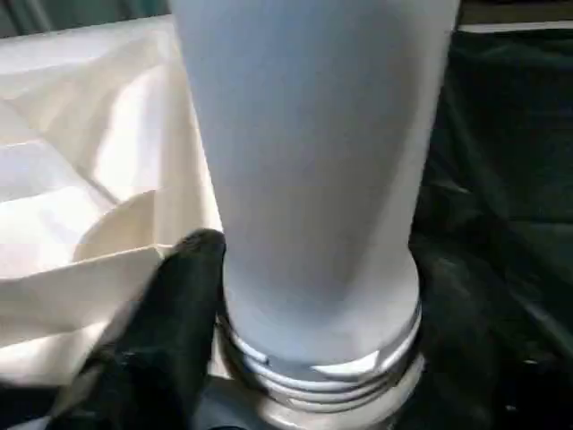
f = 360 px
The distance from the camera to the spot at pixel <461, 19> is 87.8 cm.
